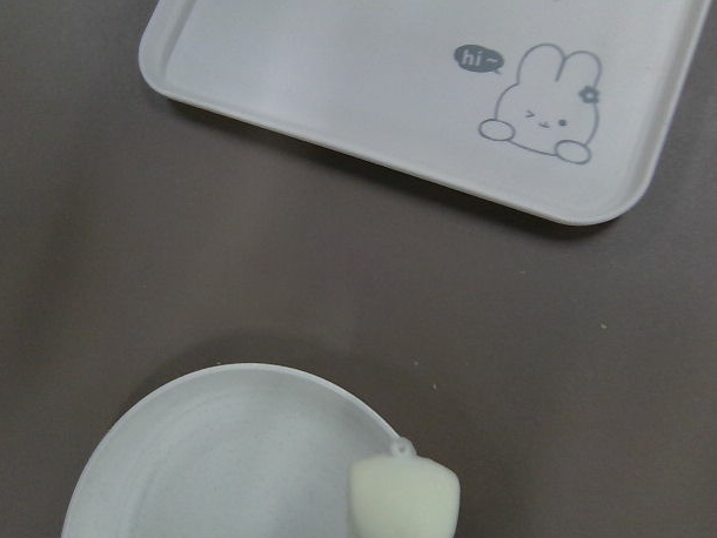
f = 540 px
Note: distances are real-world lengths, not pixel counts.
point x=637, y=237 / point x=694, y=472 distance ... 4.3 inches
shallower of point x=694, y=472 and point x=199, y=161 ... Point x=694, y=472
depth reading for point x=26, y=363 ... 12.6 inches
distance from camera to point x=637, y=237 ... 10.5 inches
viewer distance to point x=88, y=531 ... 10.6 inches
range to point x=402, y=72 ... 12.1 inches
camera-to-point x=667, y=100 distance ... 10.9 inches
